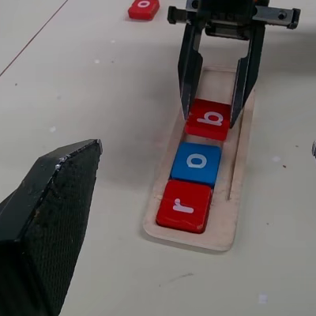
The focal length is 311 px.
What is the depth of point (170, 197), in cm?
20.6
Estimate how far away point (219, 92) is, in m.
0.27
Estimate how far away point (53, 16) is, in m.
0.37
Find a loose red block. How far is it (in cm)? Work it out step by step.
Location: (144, 8)
Opposite edges: (128, 10), (158, 10)
Size in the image = 158 − 128 = 30 px
Real size ≈ 3.4 cm
Distance = focal length × real size / size in the image = 311 × 3.4 / 30 = 35.2 cm
